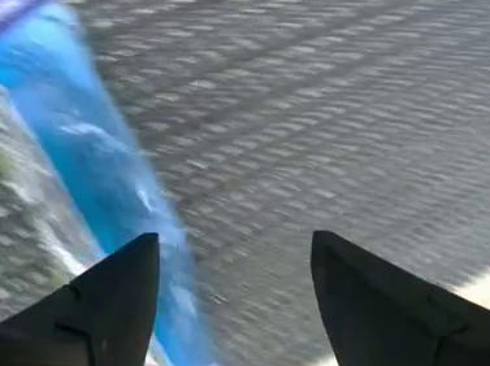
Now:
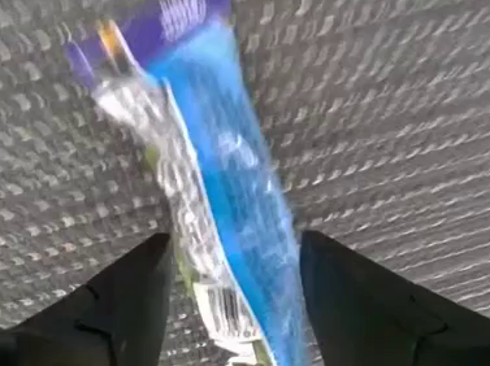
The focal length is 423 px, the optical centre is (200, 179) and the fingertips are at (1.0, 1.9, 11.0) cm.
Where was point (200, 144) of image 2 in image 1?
[52, 142]
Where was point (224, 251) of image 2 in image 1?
[99, 250]
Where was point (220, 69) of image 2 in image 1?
[63, 53]
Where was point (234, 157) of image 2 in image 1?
[97, 151]
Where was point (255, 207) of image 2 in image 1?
[127, 199]
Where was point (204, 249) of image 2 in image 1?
[78, 251]
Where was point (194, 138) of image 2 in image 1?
[43, 136]
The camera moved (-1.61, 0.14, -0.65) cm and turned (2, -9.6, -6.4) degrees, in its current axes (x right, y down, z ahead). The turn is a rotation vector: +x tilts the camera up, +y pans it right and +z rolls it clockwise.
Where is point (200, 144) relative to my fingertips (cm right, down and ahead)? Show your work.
Match in image 1: (52, 142)
Lens distortion: small
Without the rotation = (52, 142) rotated by (-2, 9.6, 6.4) degrees = (132, 146)
Disparity in x = 132 - 200 = -68 px
Pixels from centre = 132 - 200 = -68 px
Depth = (focal length * move right - pixels from centre * move ahead) / disparity = (423 * (-1.61) - (-68) * (-0.65)) / (-68) = (-681.03 - 44.2) / (-68) = -725.23 / (-68) = 10.7 cm
Right of the camera = (x - centre x) * depth / focal length = (200 - 200) * 10.7 / 423 = 0.0 cm
Down from the camera = (y - centre y) * depth / focal length = (144 - 179) * 10.7 / 423 = -0.9 cm
From the fingertips = (right, down, depth) - fingertips = (0.0, -0.9, 10.7) - (1.0, 1.9, 11.0) = (-1.0, -2.8, -0.3) cm
Would the fingertips close on that exact spot? no
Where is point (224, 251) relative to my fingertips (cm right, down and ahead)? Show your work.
Match in image 1: (99, 250)
Lens distortion: small
Without the rotation = (99, 250) rotated by (-2, 9.6, 6.4) degrees = (163, 256)
Disparity in x = 163 - 224 = -61 px
Pixels from centre = 163 - 200 = -37 px
Depth = (focal length * move right - pixels from centre * move ahead) / disparity = (423 * (-1.61) - (-37) * (-0.65)) / (-61) = (-681.03 - 24.05) / (-61) = -705.08 / (-61) = 11.6 cm
Right of the camera = (x - centre x) * depth / focal length = (224 - 200) * 11.6 / 423 = 0.7 cm
Down from the camera = (y - centre y) * depth / focal length = (251 - 179) * 11.6 / 423 = 2.0 cm
From the fingertips = (right, down, depth) - fingertips = (0.7, 2.0, 11.6) - (1.0, 1.9, 11.0) = (-0.3, 0.1, 0.6) cm
Would the fingertips close on that exact spot? maybe
